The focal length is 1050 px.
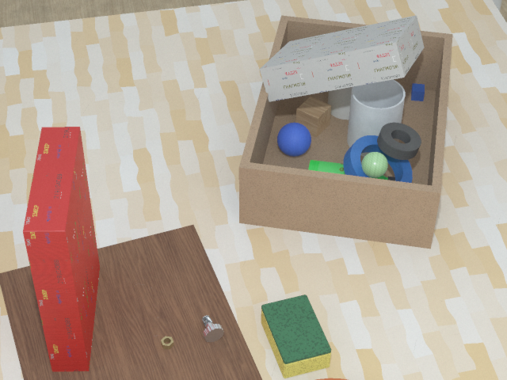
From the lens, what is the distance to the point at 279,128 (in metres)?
1.818

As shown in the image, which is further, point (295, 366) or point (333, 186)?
point (333, 186)

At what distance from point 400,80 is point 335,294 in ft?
1.666

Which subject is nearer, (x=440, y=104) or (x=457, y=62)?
(x=440, y=104)

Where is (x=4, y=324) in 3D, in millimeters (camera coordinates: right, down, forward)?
(-357, 193, 1510)

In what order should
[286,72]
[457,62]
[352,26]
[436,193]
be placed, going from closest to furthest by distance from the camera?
[436,193] < [286,72] < [352,26] < [457,62]

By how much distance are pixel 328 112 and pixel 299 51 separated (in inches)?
5.10

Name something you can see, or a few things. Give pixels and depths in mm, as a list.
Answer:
- bolt [211,330]: 1468 mm
- cube [417,92]: 1861 mm

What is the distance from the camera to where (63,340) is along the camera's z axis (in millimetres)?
1401

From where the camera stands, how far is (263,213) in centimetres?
163.4

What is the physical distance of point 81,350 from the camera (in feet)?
4.646

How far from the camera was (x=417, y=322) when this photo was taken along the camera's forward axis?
1518 mm

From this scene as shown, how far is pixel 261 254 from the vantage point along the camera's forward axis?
1.611 metres

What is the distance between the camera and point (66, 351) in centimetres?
141.7

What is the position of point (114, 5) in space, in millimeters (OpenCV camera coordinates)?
(-451, -598, 3421)

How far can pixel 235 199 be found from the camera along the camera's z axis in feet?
5.564

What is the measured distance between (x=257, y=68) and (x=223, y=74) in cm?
6.7

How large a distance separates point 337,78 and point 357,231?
0.242 metres
